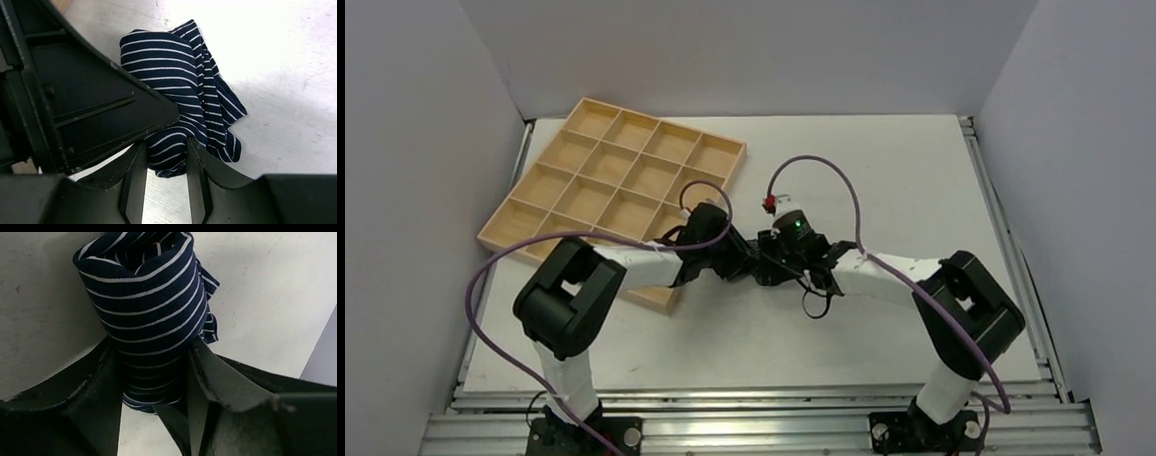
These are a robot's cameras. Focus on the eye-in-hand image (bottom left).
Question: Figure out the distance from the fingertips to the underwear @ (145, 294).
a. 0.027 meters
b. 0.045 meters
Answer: b

